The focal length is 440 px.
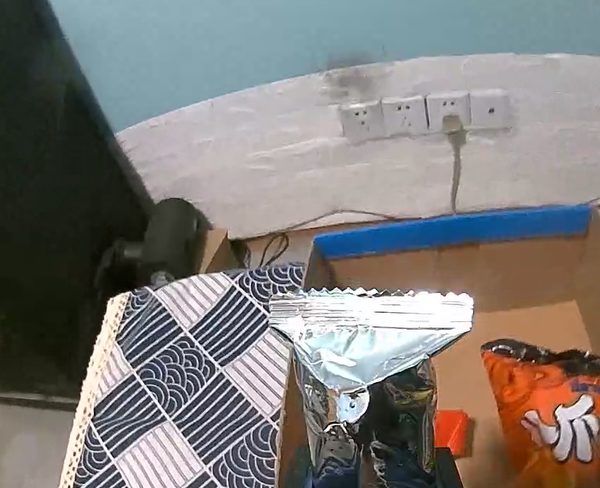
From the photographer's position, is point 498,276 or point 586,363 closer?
point 586,363

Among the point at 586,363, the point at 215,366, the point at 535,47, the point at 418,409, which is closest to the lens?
the point at 418,409

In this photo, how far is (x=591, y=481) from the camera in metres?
0.17

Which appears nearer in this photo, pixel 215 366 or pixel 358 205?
pixel 215 366

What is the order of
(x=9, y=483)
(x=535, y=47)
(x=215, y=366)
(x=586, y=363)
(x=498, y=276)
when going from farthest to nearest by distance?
(x=9, y=483) > (x=535, y=47) > (x=215, y=366) > (x=498, y=276) > (x=586, y=363)

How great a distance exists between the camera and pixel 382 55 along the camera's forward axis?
0.76 meters

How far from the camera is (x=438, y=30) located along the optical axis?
70.7cm

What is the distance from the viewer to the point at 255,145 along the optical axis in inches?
36.82

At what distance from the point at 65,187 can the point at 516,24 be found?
90.7cm

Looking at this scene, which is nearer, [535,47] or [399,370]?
[399,370]

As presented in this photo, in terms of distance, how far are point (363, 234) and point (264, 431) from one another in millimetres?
189

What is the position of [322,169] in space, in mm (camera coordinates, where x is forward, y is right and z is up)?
(954, 45, 167)

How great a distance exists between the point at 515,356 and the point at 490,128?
27.39 inches

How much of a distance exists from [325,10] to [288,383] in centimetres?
70.0

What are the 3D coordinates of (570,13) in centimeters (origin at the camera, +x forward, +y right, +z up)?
(61.3, 46.1, 46.8)

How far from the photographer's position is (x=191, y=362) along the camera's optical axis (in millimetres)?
428

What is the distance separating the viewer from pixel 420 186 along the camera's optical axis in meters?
0.95

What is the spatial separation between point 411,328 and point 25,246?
811 millimetres

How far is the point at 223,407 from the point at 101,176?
0.71 meters

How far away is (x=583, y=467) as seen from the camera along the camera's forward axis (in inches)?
6.63

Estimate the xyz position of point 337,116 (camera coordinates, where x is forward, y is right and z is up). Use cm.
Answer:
(86.4, 6.8, 26.3)

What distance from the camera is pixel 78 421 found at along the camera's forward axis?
0.40 metres

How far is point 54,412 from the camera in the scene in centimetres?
97.0
